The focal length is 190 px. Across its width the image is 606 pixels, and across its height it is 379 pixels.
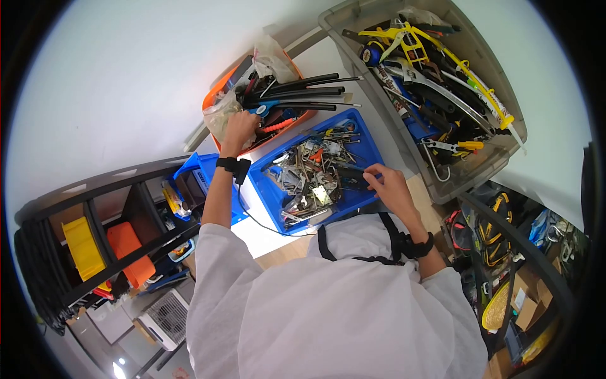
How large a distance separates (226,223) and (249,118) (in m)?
0.272

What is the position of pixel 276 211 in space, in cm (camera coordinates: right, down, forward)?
(-9.1, 7.8, 73.3)

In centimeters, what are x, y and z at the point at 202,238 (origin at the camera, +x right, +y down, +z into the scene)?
(-21.1, 10.1, 36.9)

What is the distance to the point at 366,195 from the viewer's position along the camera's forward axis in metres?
0.652

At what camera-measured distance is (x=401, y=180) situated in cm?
36.3

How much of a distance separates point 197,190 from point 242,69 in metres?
0.500

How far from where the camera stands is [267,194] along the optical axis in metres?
0.745

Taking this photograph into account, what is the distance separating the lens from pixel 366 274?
32.8 centimetres

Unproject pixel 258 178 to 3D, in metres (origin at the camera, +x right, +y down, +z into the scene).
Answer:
(-0.160, -0.049, 0.714)

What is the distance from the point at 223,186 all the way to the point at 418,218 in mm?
435

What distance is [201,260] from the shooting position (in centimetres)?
33.3

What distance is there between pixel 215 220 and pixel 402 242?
1.377 ft

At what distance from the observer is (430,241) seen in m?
0.333

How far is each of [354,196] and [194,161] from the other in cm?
62.0

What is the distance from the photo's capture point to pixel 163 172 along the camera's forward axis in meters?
0.919

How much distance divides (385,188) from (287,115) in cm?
33.9

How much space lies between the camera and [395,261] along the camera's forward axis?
0.403 m

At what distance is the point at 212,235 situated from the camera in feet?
1.218
